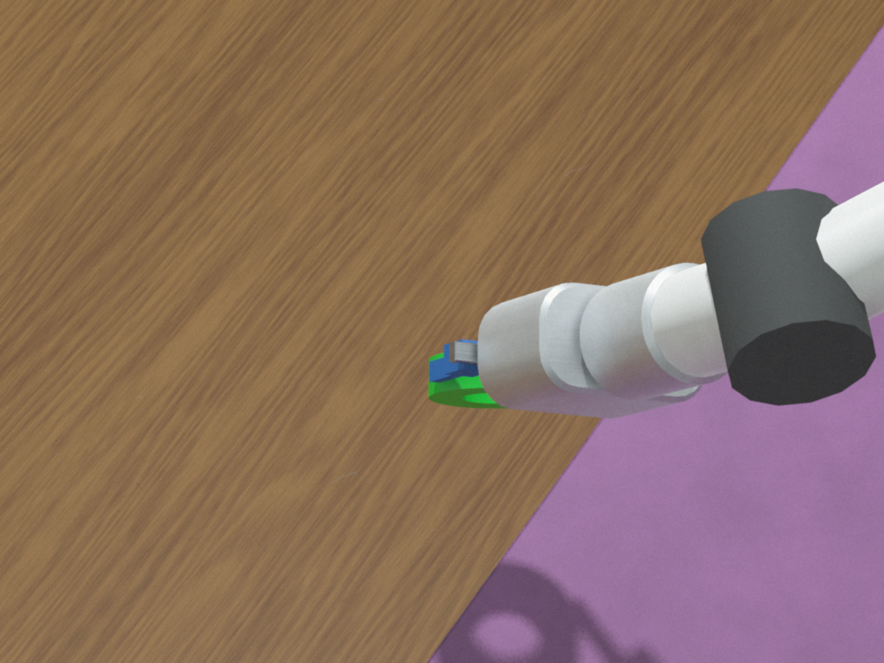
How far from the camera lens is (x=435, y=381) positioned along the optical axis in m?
1.69

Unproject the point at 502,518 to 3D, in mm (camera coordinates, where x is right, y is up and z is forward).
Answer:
(48, -149, 2771)

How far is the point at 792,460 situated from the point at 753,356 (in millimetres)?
359

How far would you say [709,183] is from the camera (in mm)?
2963

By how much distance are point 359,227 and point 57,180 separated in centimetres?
26.2

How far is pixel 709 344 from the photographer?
59.55 inches

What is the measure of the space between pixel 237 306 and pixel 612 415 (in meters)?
1.26

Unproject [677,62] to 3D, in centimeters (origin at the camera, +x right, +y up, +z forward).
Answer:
(20.5, 23.5, 303.7)

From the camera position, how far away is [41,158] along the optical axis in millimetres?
2971

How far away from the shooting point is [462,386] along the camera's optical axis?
5.509 ft

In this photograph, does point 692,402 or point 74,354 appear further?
point 74,354

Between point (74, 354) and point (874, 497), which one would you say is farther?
point (74, 354)

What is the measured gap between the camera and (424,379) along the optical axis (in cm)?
284.6

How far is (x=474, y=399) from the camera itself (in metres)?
1.72

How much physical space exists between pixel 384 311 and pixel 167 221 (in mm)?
205

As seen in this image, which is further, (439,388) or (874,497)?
(874,497)

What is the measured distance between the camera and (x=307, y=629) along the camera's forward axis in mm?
2712

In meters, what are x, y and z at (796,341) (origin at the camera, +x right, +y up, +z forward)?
(0.149, -0.004, 1.461)

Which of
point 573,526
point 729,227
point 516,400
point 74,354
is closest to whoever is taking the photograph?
point 729,227

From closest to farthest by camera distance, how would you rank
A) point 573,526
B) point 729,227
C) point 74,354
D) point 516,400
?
point 729,227
point 516,400
point 573,526
point 74,354

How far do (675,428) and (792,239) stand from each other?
367mm

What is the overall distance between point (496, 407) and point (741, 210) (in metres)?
0.28

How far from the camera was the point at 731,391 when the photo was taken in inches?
72.51
